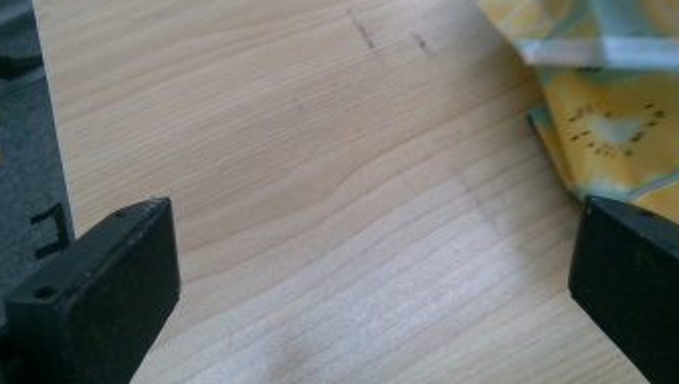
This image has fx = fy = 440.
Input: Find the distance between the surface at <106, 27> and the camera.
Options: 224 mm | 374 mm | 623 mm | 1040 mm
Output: 224 mm
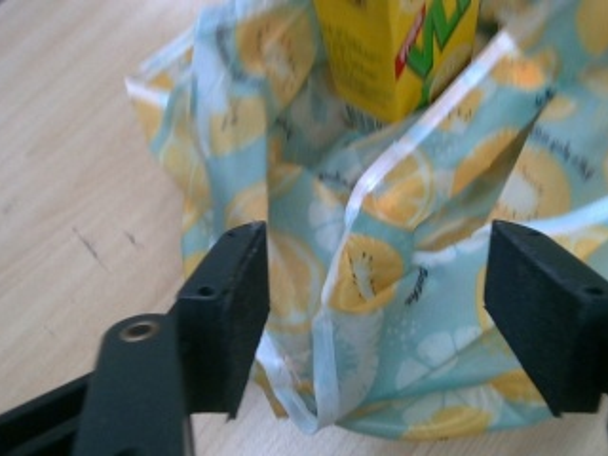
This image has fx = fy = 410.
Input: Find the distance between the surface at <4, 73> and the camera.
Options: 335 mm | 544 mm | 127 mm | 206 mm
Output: 335 mm
